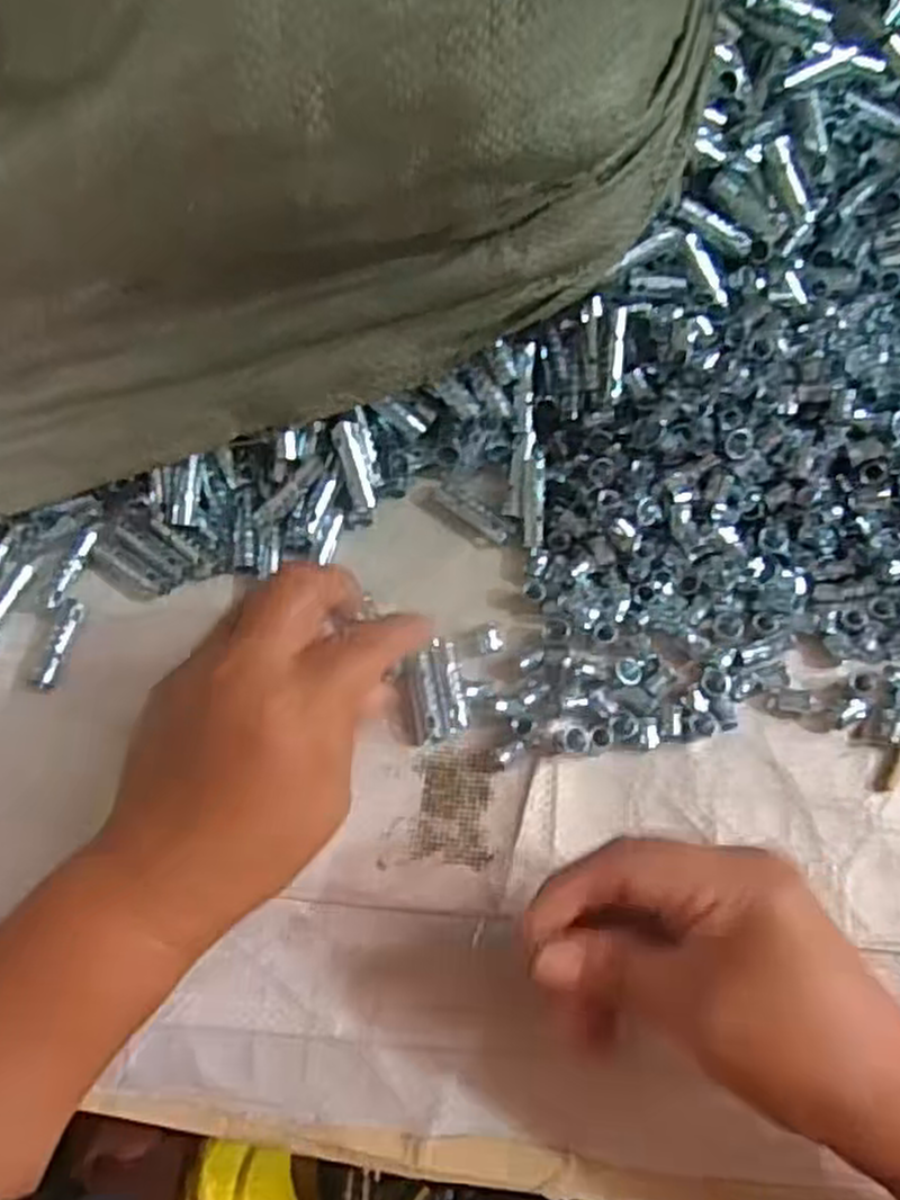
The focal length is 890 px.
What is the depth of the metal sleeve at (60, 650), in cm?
38.0
